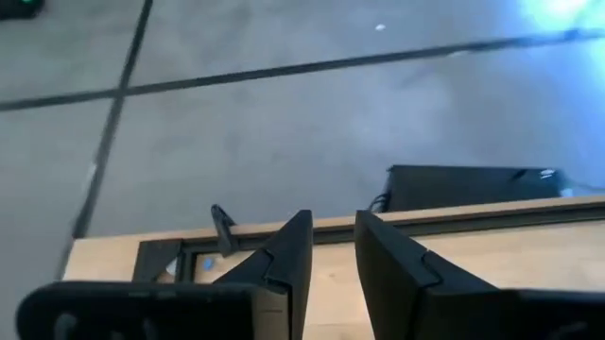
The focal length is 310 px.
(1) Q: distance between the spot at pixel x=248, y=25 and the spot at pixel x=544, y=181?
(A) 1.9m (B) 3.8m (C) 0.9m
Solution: (A) 1.9m
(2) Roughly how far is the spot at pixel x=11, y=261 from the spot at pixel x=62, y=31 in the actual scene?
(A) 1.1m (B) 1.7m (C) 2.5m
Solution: (B) 1.7m
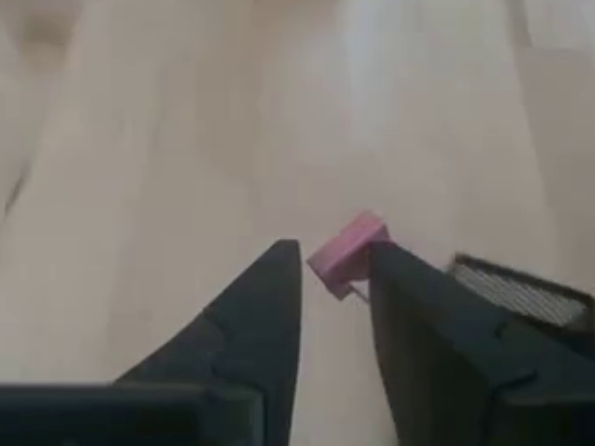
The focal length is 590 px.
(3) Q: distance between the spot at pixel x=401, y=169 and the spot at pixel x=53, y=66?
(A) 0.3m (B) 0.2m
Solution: (B) 0.2m
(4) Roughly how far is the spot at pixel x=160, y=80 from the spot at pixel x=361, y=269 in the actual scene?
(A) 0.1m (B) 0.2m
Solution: (B) 0.2m
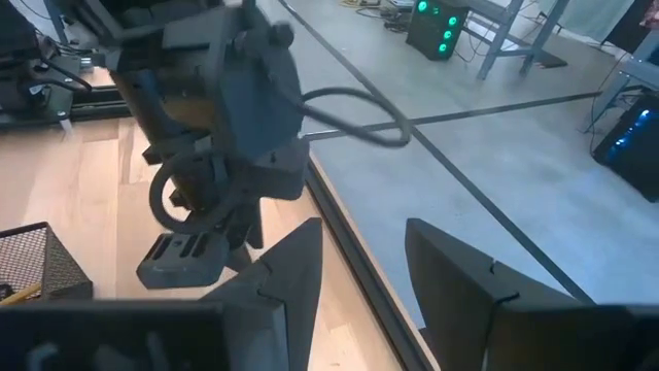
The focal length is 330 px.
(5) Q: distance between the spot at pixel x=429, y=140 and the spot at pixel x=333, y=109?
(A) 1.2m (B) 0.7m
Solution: (B) 0.7m
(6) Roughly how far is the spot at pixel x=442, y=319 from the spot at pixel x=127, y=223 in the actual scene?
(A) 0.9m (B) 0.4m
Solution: (B) 0.4m
